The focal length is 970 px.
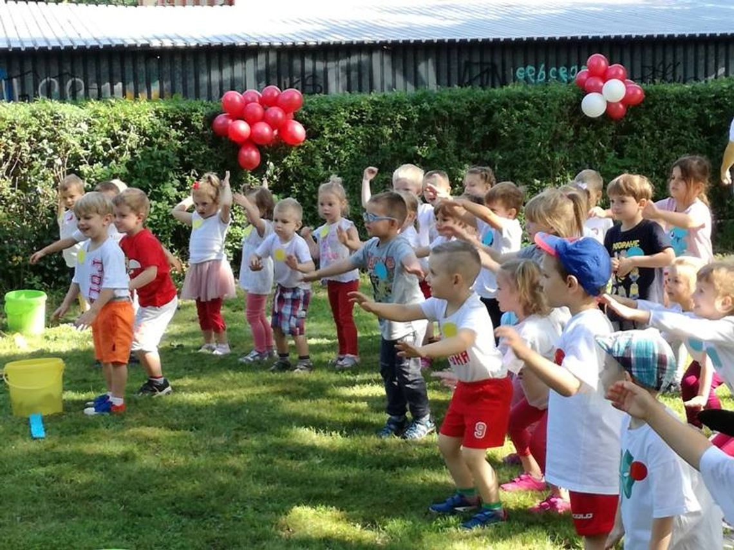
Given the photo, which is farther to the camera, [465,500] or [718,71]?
[718,71]

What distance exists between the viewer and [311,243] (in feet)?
29.6

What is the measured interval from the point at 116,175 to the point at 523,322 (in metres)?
8.02

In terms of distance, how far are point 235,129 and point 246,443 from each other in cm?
628

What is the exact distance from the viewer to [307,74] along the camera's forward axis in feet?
55.0

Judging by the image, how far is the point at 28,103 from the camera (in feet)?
40.1

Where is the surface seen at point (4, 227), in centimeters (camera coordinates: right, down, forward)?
(-430, -56, 1151)

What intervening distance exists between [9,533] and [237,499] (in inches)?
49.9

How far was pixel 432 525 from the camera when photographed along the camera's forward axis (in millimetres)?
5285

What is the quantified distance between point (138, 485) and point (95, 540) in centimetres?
80

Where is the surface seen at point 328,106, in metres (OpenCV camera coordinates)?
(-0.51, -2.26, 13.04)

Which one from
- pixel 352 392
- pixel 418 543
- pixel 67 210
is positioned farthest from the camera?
pixel 67 210

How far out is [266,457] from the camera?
21.2 feet

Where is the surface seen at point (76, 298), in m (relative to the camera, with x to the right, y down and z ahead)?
(-3.38, 0.28, 11.28)

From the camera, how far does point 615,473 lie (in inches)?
168

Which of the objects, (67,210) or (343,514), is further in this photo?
(67,210)

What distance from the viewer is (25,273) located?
38.6 feet

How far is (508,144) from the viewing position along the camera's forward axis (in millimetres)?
13922

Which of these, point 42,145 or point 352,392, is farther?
point 42,145

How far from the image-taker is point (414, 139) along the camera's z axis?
13.5 meters

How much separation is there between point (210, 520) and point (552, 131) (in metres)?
9.89

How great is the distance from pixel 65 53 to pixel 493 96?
680cm

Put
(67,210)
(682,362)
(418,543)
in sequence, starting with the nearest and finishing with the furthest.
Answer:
1. (418,543)
2. (682,362)
3. (67,210)
